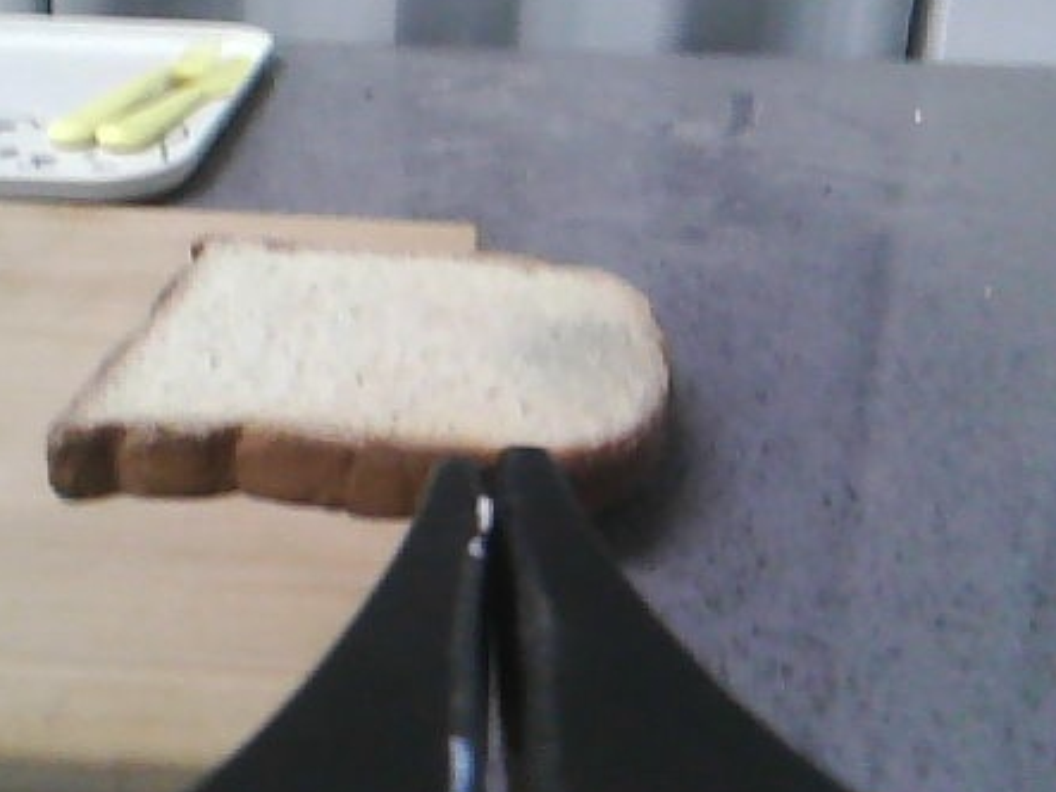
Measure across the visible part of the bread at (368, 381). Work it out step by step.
Real size ≈ 13.5 cm
Endpoints: (100, 368), (666, 396)
Apparent size = sqrt((666 - 100)^2 + (396 - 368)^2) = 567 px
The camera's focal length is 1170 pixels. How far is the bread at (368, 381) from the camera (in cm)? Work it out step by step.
Depth = focal length * real size / apparent size = 1170 * 13.5 / 567 = 27.9 cm
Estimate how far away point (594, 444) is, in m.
0.259
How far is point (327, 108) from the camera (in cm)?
60.4
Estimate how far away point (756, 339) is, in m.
0.378
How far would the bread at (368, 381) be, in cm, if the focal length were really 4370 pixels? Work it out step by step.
Depth = focal length * real size / apparent size = 4370 * 13.5 / 567 = 104.0 cm
